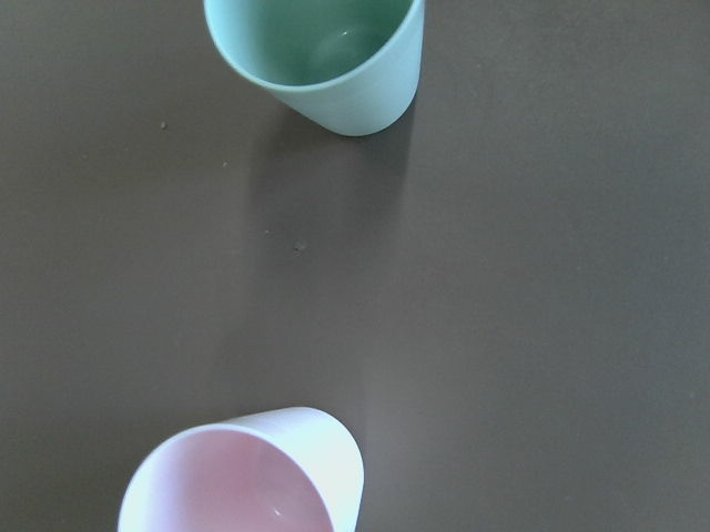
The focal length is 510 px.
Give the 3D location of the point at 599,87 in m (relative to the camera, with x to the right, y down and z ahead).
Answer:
(0.108, -0.079, 0.227)

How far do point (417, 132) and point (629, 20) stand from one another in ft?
0.341

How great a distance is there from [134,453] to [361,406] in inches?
4.79

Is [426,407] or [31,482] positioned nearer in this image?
[426,407]

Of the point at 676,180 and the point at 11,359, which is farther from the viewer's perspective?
the point at 11,359

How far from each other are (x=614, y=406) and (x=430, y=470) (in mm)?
83

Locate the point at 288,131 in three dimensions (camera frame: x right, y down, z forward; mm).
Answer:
(-34, -67, 257)

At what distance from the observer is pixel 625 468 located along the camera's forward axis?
0.700ft

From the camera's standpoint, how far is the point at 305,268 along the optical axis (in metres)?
0.249

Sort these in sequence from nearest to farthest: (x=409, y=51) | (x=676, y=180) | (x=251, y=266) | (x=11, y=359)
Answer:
(x=409, y=51)
(x=676, y=180)
(x=251, y=266)
(x=11, y=359)

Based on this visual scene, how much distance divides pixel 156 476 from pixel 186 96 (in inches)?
7.36

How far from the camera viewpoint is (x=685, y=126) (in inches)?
8.59

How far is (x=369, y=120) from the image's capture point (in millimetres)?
222

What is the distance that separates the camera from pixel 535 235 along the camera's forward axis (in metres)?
0.228

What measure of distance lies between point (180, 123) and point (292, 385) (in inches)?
5.82

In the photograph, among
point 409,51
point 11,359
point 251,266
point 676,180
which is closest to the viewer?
point 409,51

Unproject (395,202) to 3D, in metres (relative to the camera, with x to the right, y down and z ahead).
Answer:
(0.018, -0.029, 0.242)

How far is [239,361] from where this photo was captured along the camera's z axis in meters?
0.253

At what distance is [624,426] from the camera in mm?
215

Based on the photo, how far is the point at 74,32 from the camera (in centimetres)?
28.8

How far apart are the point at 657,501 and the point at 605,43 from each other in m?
0.197

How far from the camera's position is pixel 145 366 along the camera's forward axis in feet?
0.867
